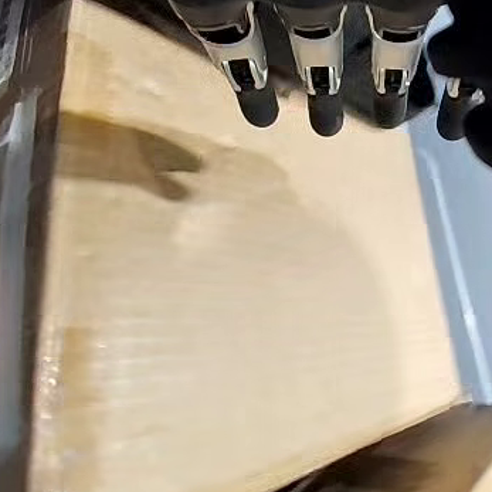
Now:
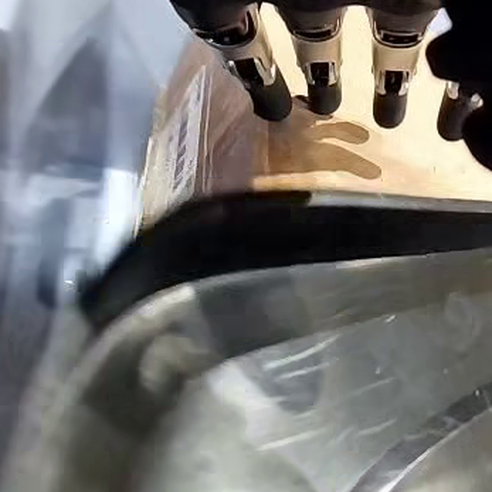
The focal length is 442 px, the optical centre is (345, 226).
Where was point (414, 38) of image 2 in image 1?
on the gripper
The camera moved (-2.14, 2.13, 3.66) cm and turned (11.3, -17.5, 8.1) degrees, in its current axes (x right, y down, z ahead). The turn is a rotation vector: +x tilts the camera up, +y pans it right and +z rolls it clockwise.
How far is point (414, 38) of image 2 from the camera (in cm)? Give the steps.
Same point in image 1: it moves with the camera, so can't triangulate
Depth by eye ≈ 13.5 cm
